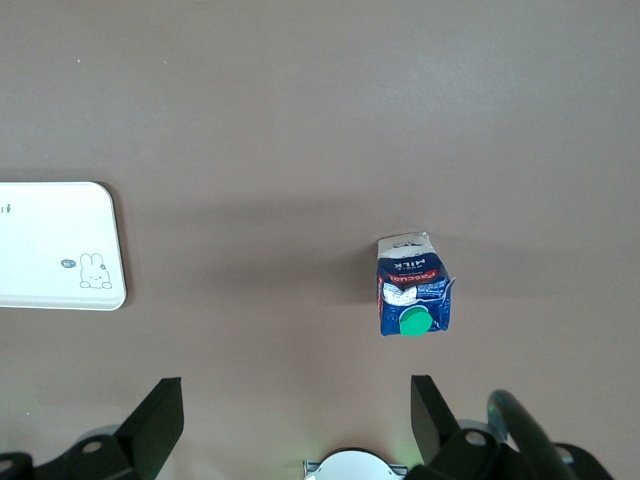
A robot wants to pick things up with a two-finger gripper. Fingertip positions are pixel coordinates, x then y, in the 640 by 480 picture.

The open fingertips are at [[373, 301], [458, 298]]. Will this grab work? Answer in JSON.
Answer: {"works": true}

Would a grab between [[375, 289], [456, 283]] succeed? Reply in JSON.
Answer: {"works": true}

